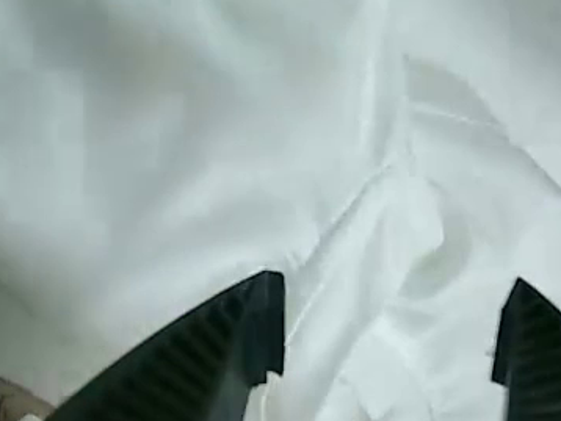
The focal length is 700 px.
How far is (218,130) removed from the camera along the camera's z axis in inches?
8.20

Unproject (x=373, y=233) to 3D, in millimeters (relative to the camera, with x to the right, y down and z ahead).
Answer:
(29, 7, 219)

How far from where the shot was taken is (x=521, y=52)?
0.213 m

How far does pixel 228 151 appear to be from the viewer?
0.688 ft

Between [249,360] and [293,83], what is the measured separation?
0.107 meters

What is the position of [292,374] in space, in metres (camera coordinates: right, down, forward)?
(0.004, 0.052, 0.225)

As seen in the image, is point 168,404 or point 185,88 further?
point 185,88

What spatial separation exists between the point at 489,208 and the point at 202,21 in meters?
0.106

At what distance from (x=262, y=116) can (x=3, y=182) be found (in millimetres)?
75

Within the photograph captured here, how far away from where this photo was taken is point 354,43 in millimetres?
207

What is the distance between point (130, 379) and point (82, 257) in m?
0.114

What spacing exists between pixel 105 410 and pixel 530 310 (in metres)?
0.069

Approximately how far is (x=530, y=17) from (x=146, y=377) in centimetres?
16.6

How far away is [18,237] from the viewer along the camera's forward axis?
20.7 cm

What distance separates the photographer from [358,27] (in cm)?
20.6

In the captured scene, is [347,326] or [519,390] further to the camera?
[347,326]

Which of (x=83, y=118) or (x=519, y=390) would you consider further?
(x=83, y=118)

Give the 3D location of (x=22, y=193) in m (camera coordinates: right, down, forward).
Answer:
(-0.073, -0.005, 0.205)

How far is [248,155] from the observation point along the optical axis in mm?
211

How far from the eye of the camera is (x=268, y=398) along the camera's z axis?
227mm

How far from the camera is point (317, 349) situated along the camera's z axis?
8.81 inches
